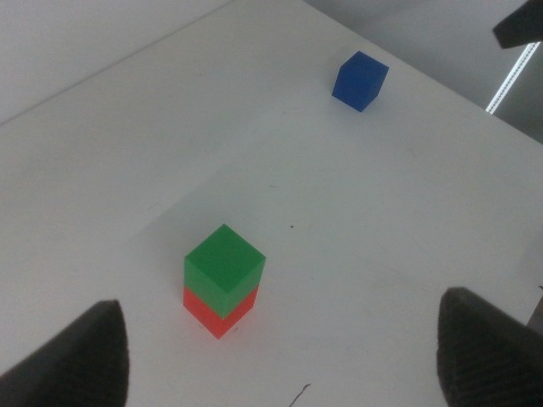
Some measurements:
Prompt: Planning a pinch grasp on the blue cube at (362, 72): how wide is it?
Response: ~2.5 in

Prompt: Can you tell how far the blue cube at (362, 72) is from the camera?
Response: ~28.2 in

Prompt: Estimate how far from the lens the green cube at (224, 263) is.
Response: ~16.5 in

